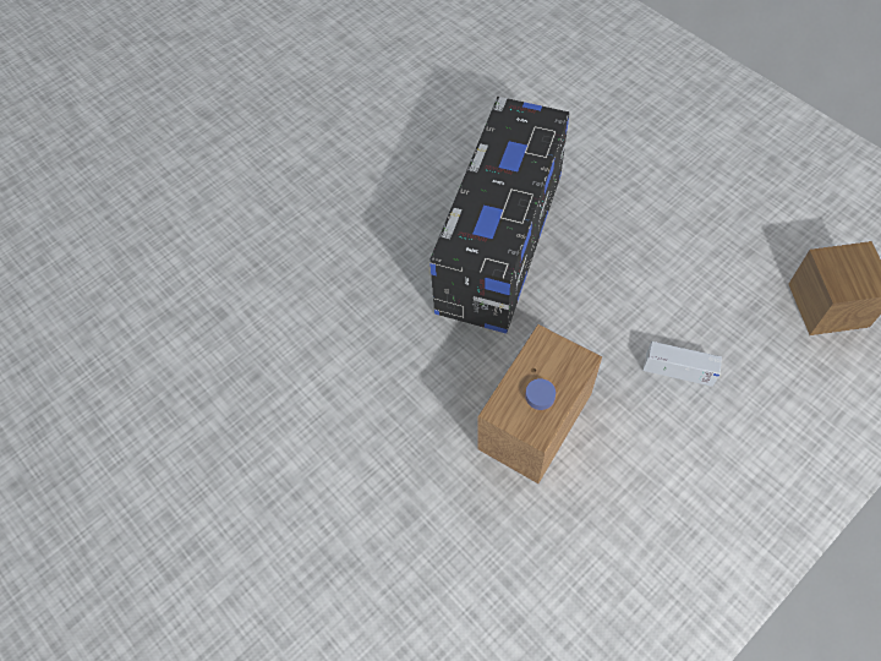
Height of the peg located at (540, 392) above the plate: 0.7 centimetres
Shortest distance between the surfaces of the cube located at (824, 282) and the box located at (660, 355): 8.9 centimetres
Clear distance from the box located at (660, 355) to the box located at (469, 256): 11.6 centimetres
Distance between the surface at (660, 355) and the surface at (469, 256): 17.4 centimetres
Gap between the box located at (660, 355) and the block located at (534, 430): 4.9 centimetres
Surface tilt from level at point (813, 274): 89°
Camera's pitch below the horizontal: 61°
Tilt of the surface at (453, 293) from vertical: 0°
